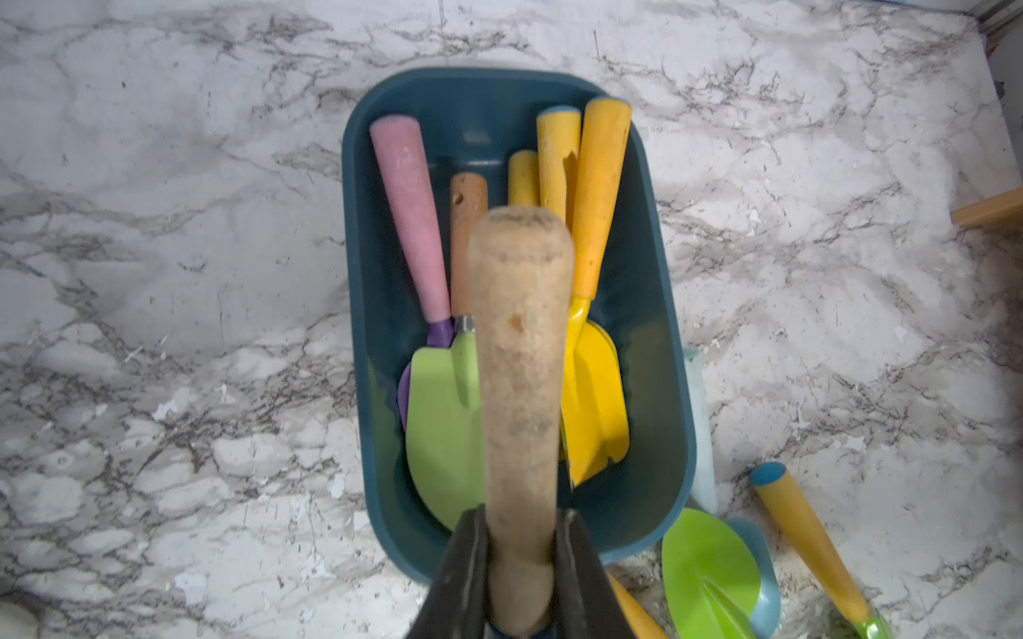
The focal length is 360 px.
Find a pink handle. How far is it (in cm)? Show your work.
Location: (396, 134)
Edge pixels: (395, 223), (436, 212)
Apparent span = √((436 − 395)² + (223 − 212)²) = 42 px
Real span ≈ 2.3 cm
Depth = focal length × real span / apparent span = 360 × 2.3 / 42 = 19.7 cm
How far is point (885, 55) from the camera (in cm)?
36.5
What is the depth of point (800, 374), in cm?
28.9
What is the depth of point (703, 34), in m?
0.321
